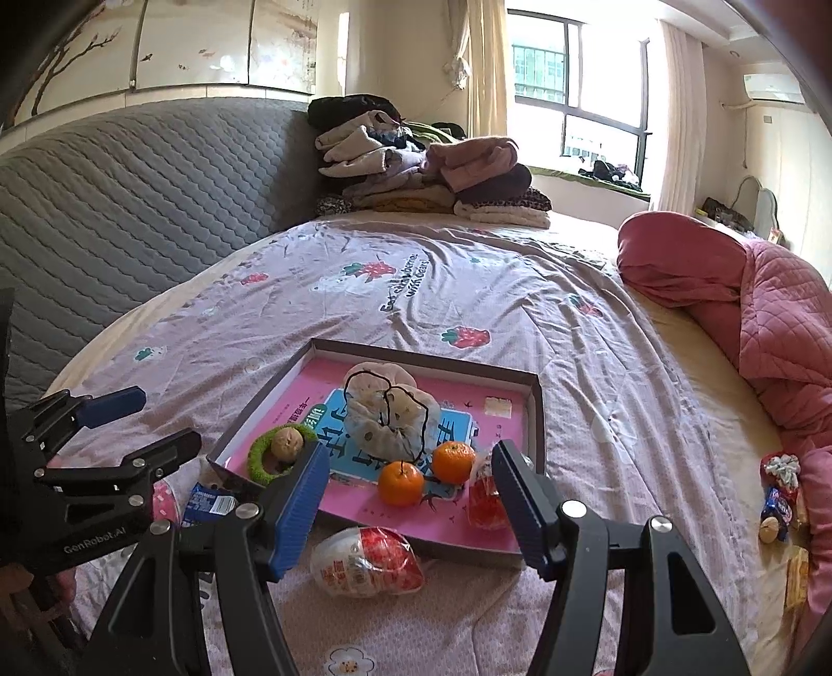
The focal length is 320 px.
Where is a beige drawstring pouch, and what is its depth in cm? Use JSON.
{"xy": [387, 416], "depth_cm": 31.3}
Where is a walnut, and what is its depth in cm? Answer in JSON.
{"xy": [281, 450], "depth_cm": 27.5}
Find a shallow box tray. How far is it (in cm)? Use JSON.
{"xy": [538, 416], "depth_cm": 32.1}
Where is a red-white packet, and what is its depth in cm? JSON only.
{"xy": [366, 561], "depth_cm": 17.4}
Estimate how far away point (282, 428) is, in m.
0.302
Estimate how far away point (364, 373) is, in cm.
30.9
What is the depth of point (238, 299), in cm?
56.6
